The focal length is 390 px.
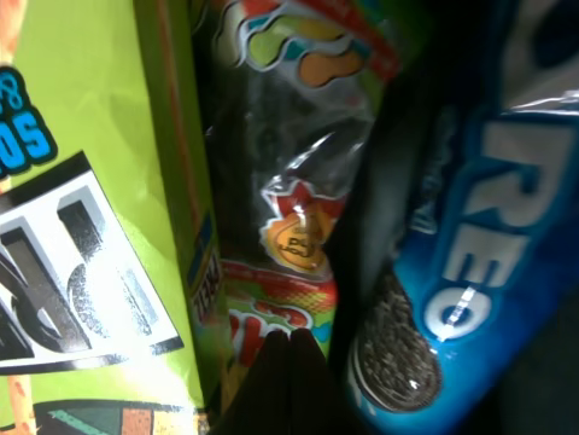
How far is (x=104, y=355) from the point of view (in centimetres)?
7.8

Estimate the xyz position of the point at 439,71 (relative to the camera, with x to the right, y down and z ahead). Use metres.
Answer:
(0.038, -0.036, 0.098)

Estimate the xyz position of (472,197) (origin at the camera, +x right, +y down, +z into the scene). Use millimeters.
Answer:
(41, -4, 88)

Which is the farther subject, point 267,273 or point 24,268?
point 267,273

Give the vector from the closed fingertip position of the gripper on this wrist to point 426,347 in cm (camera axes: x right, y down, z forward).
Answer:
(3.9, 0.1, 1.3)

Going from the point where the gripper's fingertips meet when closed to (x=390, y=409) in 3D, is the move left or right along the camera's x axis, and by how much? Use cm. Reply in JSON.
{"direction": "right", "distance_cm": 3.4}

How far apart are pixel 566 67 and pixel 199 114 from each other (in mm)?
70

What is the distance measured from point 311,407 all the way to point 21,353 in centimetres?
6.2

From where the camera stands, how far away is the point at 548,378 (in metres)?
0.103

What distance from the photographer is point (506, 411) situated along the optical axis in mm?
119

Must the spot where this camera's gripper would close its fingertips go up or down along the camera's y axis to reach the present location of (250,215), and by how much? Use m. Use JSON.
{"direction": "up", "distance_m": 0.035}

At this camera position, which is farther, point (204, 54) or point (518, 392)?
point (518, 392)

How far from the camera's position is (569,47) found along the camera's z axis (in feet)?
0.226

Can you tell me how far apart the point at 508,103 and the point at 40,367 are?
0.110 metres

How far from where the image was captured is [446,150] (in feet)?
0.305

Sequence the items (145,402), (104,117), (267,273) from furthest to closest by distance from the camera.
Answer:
(267,273)
(145,402)
(104,117)

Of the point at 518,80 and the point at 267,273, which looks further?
the point at 267,273

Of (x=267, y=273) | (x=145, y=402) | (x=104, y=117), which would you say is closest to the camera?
(x=104, y=117)

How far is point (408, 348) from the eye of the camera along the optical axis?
4.41 inches

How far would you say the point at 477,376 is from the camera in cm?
10.8

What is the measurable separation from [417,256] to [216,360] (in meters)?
0.057

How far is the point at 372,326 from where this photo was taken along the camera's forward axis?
12.5 cm

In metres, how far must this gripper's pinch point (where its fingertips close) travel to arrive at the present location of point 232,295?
0.030

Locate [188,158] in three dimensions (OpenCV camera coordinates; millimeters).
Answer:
(-19, -11, 73)

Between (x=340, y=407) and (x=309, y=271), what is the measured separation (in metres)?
0.042

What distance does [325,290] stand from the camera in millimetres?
111

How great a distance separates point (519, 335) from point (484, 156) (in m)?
0.048
